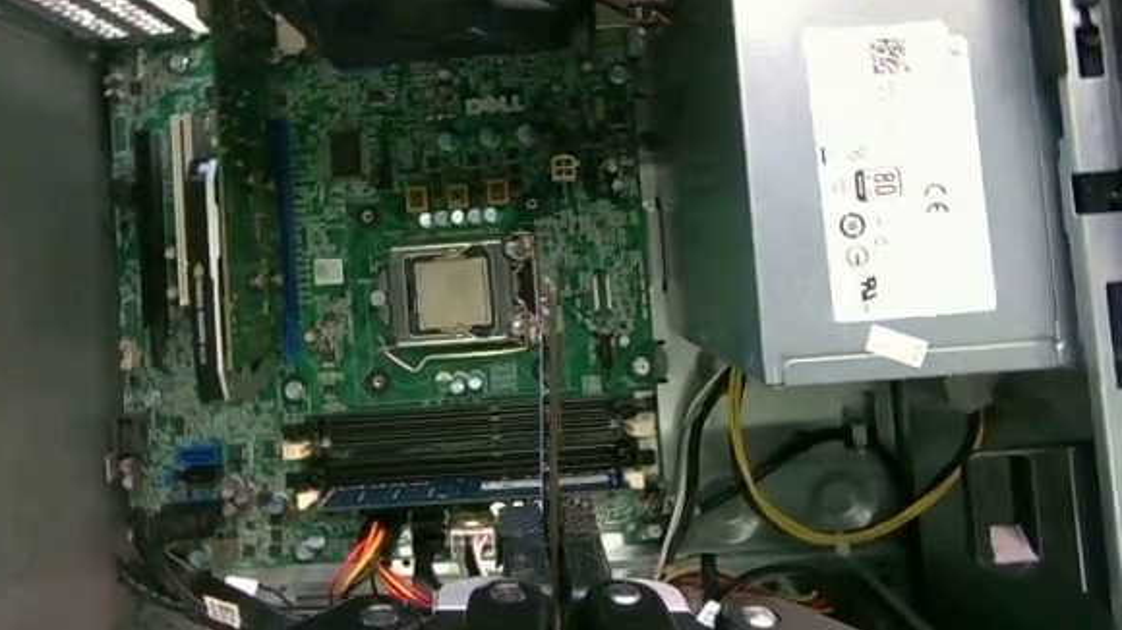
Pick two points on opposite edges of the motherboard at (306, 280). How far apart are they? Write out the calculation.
Real size ≈ 24.0 cm
Endpoints: (120, 285), (646, 271)
Size in the image = √((646 − 120)² + (285 − 271)²) = 526 px
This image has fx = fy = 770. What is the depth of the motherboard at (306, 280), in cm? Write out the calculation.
Depth = focal length × real size ÷ size in the image = 770 × 24.0 ÷ 526 = 35.1 cm
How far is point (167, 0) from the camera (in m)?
0.306
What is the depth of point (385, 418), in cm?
34.0
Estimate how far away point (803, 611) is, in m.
0.104
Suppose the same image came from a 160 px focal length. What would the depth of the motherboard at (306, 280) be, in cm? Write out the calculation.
Depth = focal length × real size ÷ size in the image = 160 × 24.0 ÷ 526 = 7.3 cm
